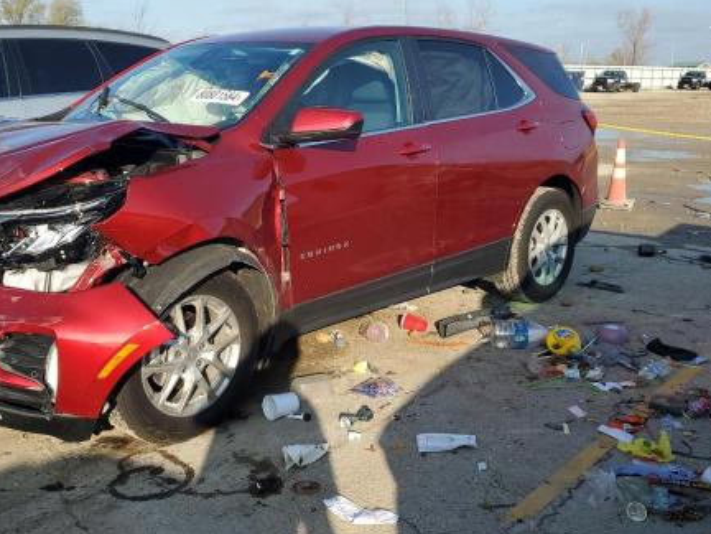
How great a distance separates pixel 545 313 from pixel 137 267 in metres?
3.38

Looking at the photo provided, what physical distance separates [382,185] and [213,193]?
3.75ft

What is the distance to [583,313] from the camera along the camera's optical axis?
588 centimetres

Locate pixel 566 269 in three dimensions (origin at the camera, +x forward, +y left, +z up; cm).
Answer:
(629, -157, -1)

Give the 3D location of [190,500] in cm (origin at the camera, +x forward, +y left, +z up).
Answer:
(327, 65, -92)

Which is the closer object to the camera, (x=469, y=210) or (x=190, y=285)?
(x=190, y=285)

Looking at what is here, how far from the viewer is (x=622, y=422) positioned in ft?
13.4

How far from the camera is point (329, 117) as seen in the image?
3838 millimetres

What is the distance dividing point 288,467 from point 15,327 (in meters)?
1.28

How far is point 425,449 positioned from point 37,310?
1790 mm

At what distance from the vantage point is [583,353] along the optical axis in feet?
16.3

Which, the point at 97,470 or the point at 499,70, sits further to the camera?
the point at 499,70

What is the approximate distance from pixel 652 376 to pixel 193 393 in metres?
2.58

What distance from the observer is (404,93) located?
473cm

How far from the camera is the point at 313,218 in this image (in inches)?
160

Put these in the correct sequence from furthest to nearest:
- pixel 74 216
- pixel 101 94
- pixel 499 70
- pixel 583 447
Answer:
1. pixel 499 70
2. pixel 101 94
3. pixel 583 447
4. pixel 74 216

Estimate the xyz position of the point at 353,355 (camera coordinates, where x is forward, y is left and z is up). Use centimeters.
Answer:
(496, 2, -52)

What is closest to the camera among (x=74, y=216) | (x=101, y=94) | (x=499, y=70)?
(x=74, y=216)

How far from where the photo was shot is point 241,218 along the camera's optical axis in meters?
3.68

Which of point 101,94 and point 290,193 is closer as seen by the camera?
point 290,193

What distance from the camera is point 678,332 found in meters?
5.52

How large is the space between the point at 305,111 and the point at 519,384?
1896 millimetres

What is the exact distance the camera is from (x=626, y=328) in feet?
18.1
